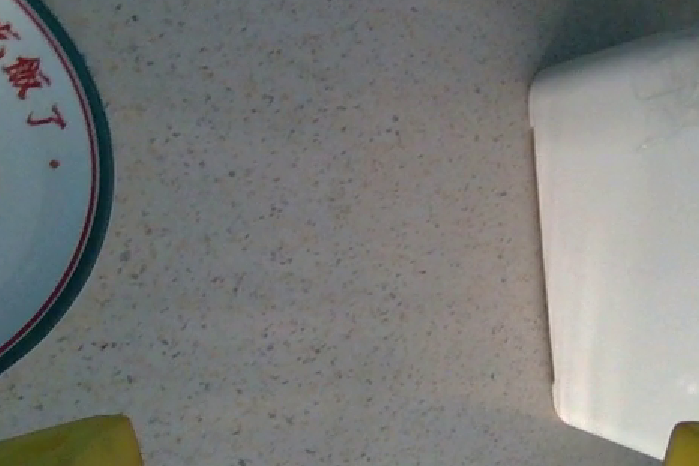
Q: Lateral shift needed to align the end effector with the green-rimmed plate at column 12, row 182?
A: Left by 147 mm.
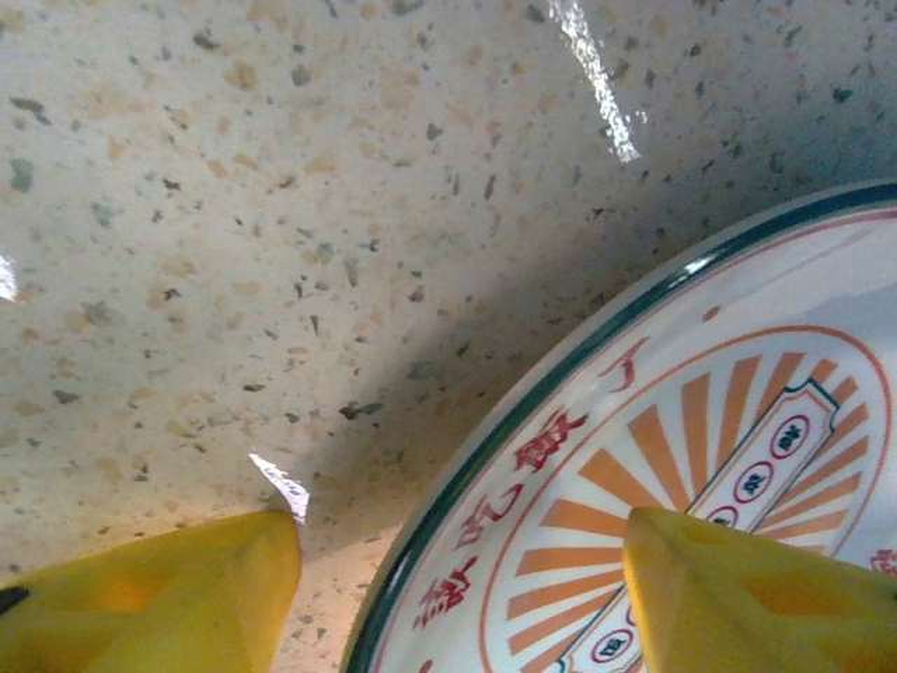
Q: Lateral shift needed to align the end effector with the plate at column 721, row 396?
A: Right by 51 mm.
